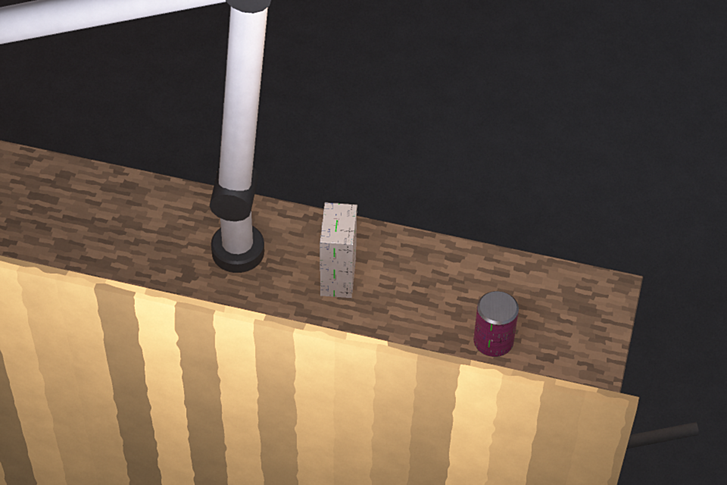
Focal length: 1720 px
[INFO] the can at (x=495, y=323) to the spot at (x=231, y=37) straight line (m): 0.7
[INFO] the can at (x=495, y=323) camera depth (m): 3.0
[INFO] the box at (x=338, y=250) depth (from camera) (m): 3.1
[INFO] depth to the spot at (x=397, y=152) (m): 4.2
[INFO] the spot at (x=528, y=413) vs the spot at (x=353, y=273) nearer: spot at (x=528, y=413)
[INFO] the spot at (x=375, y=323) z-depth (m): 3.2
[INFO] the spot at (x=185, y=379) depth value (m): 2.6
